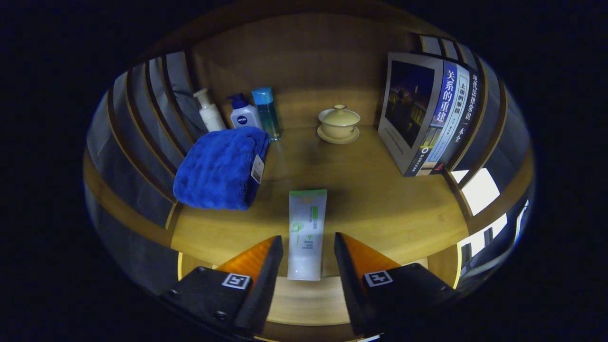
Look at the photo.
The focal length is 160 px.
**Is the white tube seen at (307, 200) more than 3 centimetres in width?**
yes

**The white tube seen at (307, 200) and the saucer seen at (351, 138): which one is nearer to the camera?**
white tube

